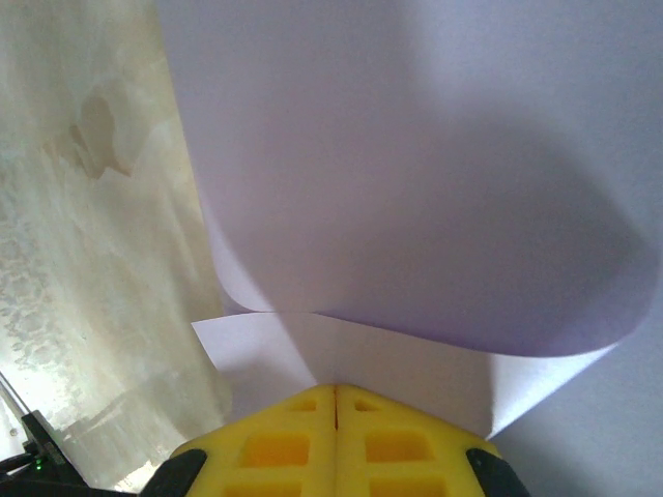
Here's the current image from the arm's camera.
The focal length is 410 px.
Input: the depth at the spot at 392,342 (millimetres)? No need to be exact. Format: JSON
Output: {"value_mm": 77}
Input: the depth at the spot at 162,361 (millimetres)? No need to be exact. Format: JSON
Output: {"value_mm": 158}
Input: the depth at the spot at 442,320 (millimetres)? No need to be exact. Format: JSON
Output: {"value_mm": 69}
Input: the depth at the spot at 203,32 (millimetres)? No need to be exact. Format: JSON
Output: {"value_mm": 89}
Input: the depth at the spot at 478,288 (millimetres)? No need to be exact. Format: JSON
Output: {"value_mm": 63}
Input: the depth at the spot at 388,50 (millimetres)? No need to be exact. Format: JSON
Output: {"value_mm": 62}
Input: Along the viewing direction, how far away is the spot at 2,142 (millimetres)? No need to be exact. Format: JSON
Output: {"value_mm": 217}
